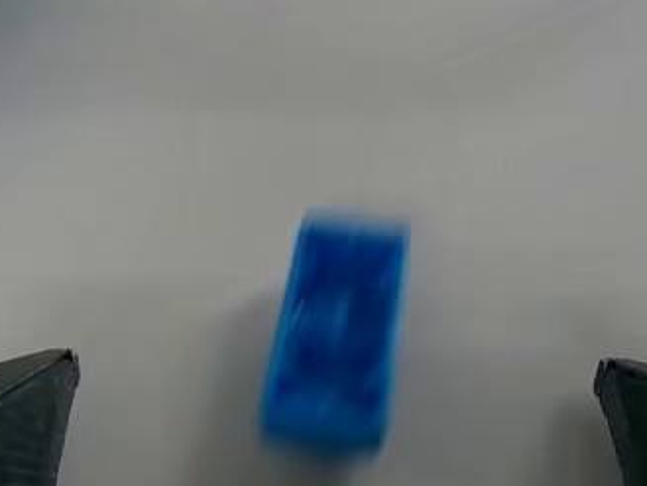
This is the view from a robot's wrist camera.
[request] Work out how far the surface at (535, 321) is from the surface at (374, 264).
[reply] Around 1.0 inches.
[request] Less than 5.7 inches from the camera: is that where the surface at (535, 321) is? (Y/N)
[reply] Y.
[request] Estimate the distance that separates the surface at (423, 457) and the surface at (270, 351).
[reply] Around 1.1 inches.
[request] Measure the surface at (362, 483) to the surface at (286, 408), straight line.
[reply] Around 0.6 inches.
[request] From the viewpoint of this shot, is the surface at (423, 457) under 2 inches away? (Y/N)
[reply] N.
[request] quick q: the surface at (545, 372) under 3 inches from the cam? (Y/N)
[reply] N.
